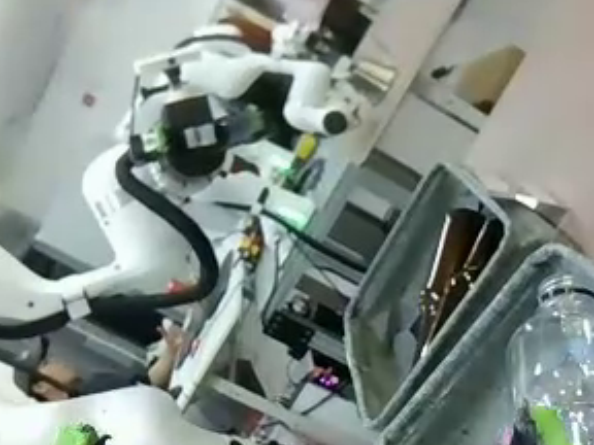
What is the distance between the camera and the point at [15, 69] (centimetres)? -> 414.9 centimetres
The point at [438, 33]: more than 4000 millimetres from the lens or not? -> no
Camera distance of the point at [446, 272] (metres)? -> 0.745 metres
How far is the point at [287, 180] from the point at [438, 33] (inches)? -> 28.4 inches
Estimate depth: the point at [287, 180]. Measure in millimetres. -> 2506 millimetres
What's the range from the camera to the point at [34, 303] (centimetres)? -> 87.5 centimetres
